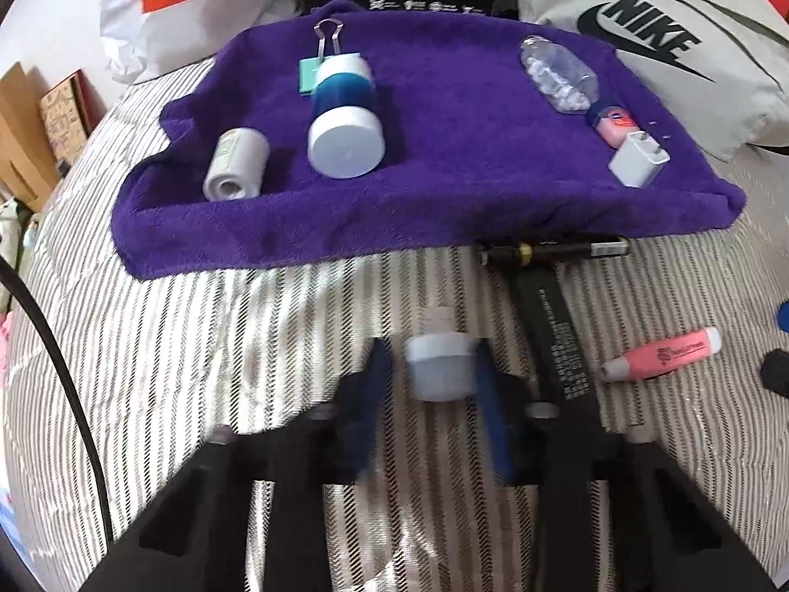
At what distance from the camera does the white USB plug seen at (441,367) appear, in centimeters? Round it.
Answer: ~11 centimeters
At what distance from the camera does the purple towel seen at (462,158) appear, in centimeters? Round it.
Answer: ~18 centimeters
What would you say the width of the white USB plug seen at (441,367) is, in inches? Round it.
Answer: ~1 inch
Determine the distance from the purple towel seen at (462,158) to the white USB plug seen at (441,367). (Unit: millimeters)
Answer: ~116 millimeters
